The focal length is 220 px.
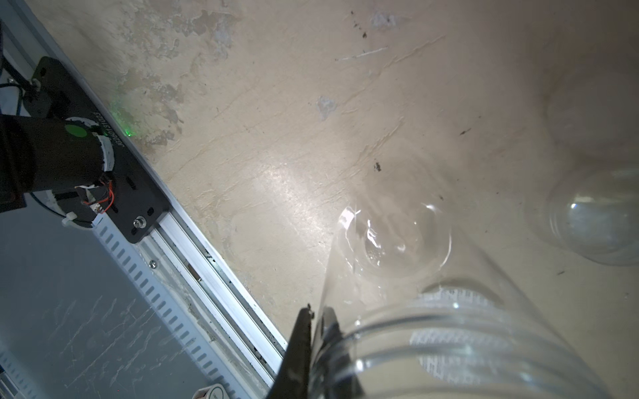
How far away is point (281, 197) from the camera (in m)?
0.212

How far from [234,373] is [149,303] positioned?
5.23 inches

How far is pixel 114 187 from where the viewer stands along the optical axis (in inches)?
9.67

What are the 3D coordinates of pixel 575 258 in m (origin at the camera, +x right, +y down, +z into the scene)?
(0.192, 0.042, 0.165)

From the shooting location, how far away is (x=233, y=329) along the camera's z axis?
26.0cm

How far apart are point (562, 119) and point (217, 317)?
0.352 meters

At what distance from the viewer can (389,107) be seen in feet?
0.576

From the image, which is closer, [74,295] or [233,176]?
[233,176]

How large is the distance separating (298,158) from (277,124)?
0.034 meters

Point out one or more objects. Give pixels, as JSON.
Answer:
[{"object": "clear open jar", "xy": [484, 355]}]

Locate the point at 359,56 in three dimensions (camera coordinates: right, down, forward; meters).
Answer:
(0.034, -0.102, 0.174)

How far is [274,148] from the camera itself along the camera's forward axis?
20.4 centimetres

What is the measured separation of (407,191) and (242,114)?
6.24 inches

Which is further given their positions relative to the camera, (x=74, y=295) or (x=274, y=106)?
(x=74, y=295)

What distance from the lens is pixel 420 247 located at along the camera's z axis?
0.187 m

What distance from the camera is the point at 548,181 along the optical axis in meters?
0.160

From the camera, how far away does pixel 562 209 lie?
0.161 metres

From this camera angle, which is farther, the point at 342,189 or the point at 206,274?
the point at 206,274
